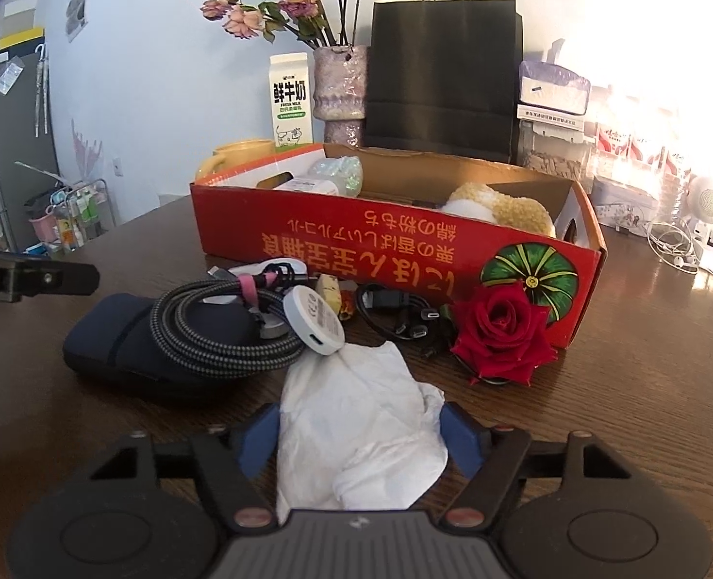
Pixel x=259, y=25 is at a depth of 51.1 cm.
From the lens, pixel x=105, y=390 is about 17.5 cm away.
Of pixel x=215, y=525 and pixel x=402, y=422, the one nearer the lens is pixel x=215, y=525.
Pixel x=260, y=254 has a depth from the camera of 28.9 cm.
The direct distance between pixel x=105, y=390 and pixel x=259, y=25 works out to 64.0 cm.
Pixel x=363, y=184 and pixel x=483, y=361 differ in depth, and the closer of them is pixel x=483, y=361.
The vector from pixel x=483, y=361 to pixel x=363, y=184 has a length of 33.9 cm.
